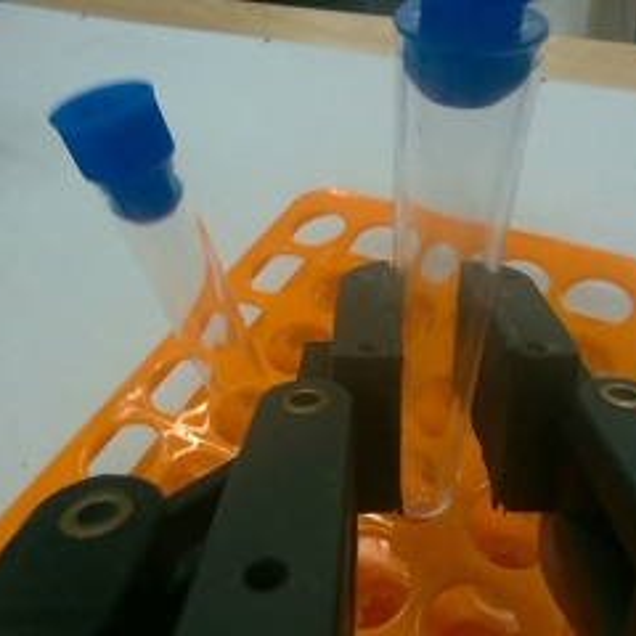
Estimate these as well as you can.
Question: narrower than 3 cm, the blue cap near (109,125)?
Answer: Yes.

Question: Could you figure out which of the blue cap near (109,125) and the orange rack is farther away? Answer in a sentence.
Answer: Between the blue cap near (109,125) and the orange rack, the one lying at greater depth is the orange rack.

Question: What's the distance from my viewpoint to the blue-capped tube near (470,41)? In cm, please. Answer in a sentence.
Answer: Seen from the camera, the blue-capped tube near (470,41) lies at a depth of 4.6 cm.

